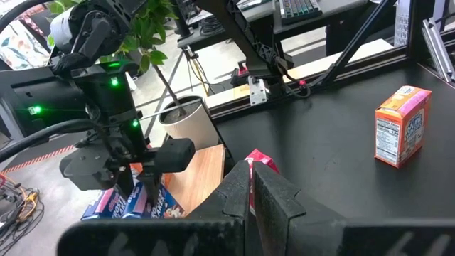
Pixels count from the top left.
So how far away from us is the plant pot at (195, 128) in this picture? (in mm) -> ~551 millimeters
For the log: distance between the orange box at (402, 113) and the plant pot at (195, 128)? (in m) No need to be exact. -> ~0.40 meters
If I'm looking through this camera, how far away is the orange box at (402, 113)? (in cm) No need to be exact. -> ~33 centimeters
